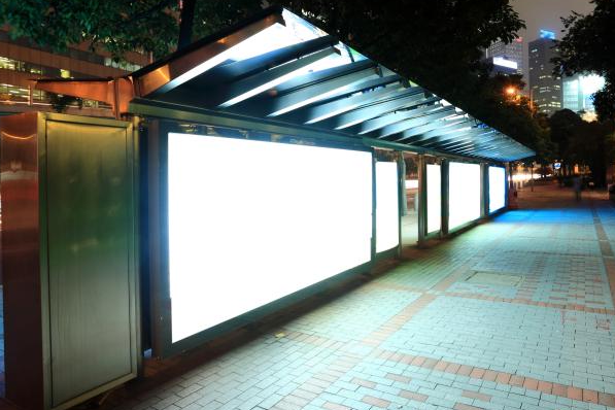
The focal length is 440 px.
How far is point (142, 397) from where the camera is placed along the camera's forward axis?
4.01 meters

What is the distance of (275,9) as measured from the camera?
3.07 meters

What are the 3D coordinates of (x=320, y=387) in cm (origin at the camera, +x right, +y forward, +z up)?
(13, 406, -165)

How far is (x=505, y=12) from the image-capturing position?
11873mm

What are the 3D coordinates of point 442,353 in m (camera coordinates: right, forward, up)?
(1.46, 4.71, -1.59)

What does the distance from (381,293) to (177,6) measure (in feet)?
22.8

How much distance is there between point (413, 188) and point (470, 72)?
27.2 meters

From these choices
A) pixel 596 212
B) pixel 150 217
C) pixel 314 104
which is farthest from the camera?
pixel 596 212

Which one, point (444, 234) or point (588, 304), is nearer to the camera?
point (588, 304)

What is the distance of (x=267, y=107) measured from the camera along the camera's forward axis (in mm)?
5529

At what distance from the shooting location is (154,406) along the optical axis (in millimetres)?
3843

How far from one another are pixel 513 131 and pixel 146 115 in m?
28.8

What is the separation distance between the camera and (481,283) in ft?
24.9

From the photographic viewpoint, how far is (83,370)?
372cm

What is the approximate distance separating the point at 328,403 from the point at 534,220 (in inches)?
648

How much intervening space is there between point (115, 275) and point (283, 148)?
103 inches

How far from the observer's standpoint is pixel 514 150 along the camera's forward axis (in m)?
17.6

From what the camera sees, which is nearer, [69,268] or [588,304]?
[69,268]

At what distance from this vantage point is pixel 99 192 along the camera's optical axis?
3.68 meters

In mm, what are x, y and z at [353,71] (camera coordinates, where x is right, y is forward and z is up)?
(543, 4936, 1548)

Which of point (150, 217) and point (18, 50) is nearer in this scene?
point (150, 217)

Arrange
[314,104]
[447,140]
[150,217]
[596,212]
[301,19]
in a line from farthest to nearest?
1. [596,212]
2. [447,140]
3. [314,104]
4. [150,217]
5. [301,19]

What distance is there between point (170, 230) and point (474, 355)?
3.36 metres
